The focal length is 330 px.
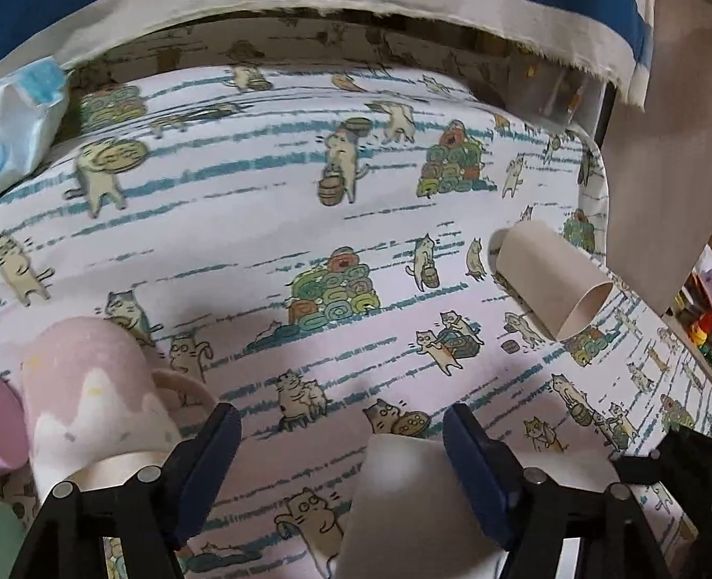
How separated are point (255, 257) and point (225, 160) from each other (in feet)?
0.221

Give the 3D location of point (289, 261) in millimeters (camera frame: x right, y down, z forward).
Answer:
(-44, -19, 217)

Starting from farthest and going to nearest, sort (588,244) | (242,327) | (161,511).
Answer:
(588,244) → (242,327) → (161,511)

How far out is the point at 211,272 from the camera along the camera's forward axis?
0.184 m

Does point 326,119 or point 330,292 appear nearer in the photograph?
point 326,119

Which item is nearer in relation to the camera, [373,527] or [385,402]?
[373,527]

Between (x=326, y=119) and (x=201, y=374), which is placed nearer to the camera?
(x=326, y=119)

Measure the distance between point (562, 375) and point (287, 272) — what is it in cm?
23.3

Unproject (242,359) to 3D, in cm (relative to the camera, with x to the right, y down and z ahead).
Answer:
(-7.8, 4.8, 21.2)

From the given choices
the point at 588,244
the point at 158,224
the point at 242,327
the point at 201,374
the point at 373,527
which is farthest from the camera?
the point at 588,244

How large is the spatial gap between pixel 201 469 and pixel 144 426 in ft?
0.170

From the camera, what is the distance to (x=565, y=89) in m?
0.235

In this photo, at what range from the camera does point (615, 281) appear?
1.163 feet

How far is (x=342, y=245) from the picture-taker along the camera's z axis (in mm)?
232

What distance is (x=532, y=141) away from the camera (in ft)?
0.883

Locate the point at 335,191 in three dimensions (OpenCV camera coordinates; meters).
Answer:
(-0.012, -0.061, 0.197)

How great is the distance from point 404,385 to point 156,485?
0.571ft

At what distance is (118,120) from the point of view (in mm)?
158

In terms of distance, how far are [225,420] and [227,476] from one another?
3.37 inches

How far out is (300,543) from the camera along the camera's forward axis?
128mm

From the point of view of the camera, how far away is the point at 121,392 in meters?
0.107

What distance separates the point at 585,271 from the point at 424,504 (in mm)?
244

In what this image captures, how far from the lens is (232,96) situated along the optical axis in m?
0.179
